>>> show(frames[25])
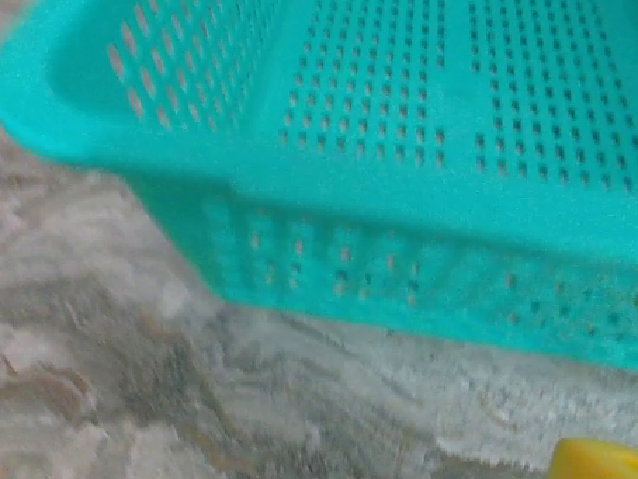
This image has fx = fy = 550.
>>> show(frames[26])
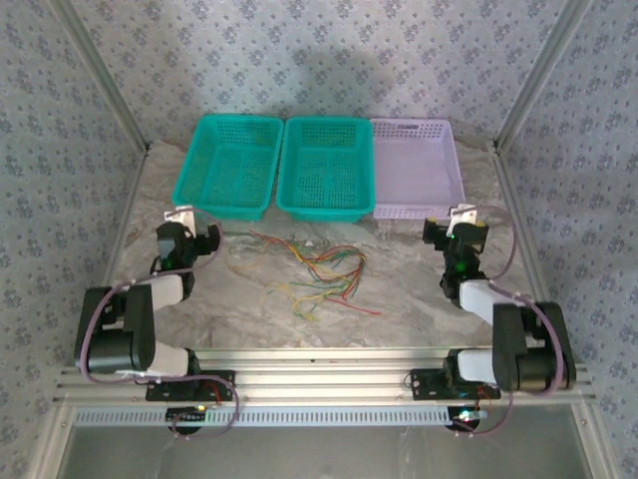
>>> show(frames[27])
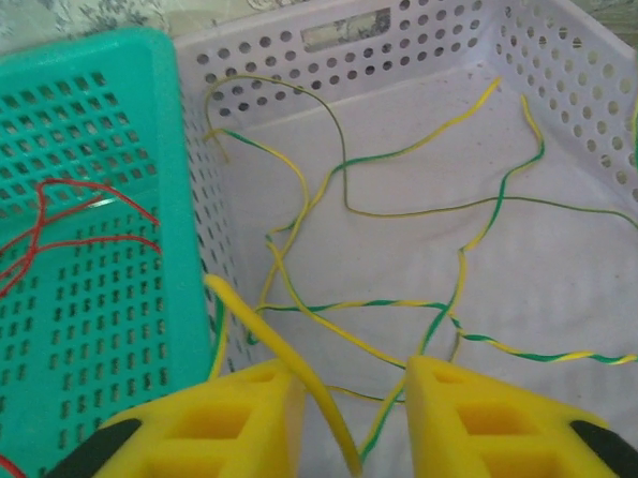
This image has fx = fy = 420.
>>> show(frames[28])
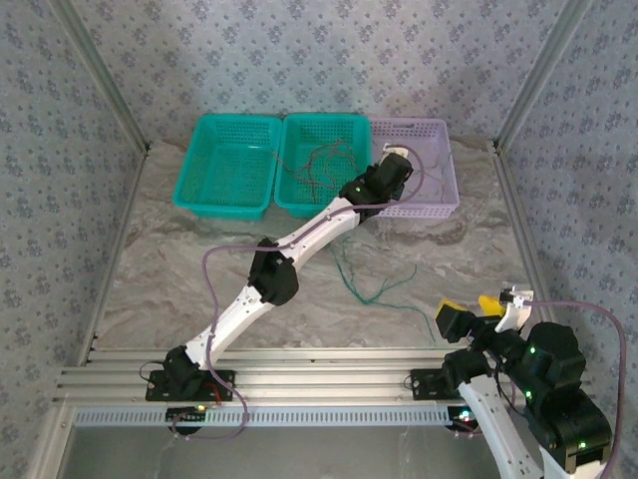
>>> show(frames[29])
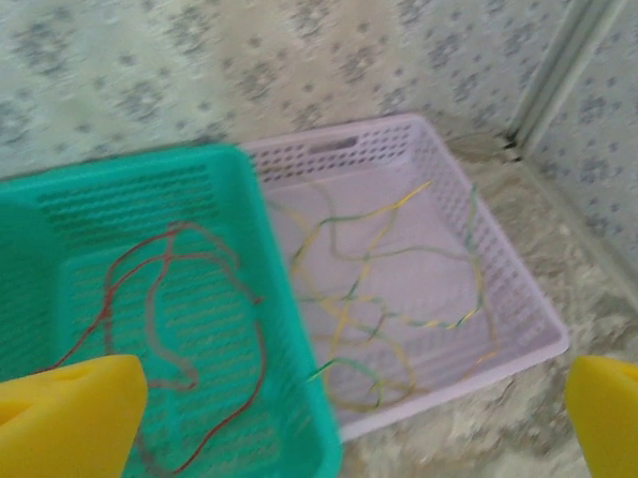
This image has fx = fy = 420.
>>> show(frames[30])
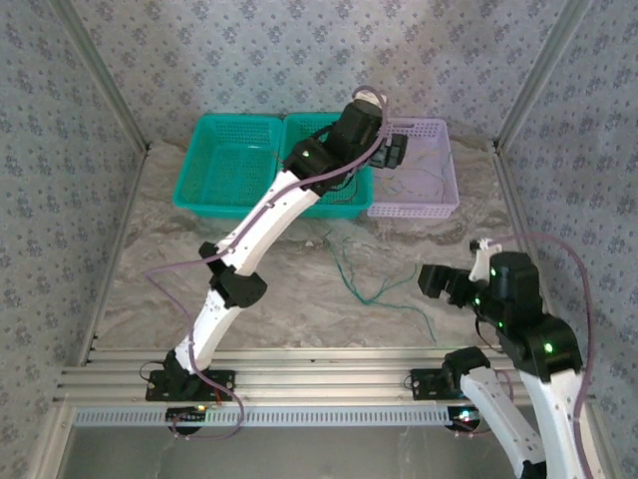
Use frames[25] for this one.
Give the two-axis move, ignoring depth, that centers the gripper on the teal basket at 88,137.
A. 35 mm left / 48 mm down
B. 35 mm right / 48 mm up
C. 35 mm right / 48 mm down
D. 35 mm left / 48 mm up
D

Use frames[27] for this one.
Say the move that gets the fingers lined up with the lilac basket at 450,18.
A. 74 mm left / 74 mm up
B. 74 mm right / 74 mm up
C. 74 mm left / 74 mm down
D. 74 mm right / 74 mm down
B

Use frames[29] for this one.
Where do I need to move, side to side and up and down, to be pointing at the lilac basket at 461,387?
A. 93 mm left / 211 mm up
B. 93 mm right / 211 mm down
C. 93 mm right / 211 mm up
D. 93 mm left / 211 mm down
B

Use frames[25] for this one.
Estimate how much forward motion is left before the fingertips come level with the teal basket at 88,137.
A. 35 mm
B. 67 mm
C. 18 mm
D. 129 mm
A

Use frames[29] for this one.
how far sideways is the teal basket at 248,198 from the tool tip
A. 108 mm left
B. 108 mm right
A

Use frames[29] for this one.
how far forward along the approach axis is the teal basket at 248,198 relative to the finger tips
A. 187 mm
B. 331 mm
B

